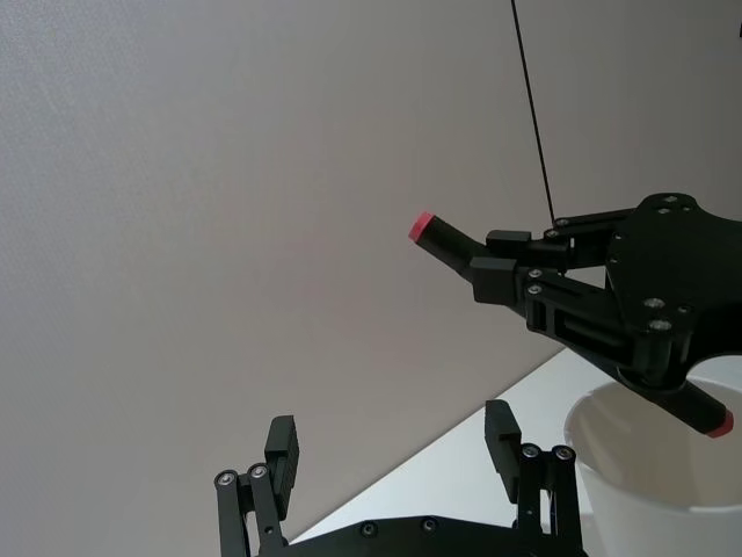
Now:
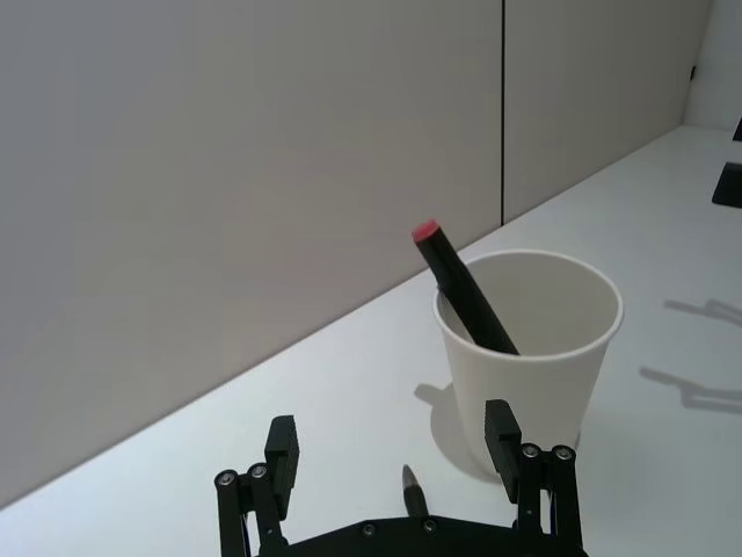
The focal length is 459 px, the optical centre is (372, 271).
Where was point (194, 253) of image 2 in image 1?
[274, 402]
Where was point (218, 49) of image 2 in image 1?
[290, 223]
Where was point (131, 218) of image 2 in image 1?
[219, 376]
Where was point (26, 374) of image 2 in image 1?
[125, 533]
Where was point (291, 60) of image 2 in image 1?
[352, 221]
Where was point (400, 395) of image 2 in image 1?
hidden
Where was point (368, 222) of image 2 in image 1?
[436, 354]
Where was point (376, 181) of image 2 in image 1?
[439, 314]
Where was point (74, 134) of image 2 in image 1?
[175, 309]
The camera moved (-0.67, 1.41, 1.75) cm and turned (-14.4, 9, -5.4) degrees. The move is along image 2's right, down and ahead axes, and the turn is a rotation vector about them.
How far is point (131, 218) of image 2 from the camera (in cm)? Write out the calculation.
Same point in image 1: (219, 376)
Lens distortion: small
With the camera's turn undone = (219, 376) rotated by (14.4, -9, 5.4) degrees = (134, 243)
Disparity in y = 243 - 218 = 25 px
Pixels from centre = 243 - 271 = -28 px
Depth = (focal length * move down - pixels from centre * move ahead) / disparity = (459 * 1.41 - (-28) * 1.75) / 25 = (647.19 - (-49)) / 25 = 696.19 / 25 = 27.8 cm
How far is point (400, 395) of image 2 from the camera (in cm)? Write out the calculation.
Same point in image 1: hidden, so can't triangulate
Depth by eye ~ 33.7 cm
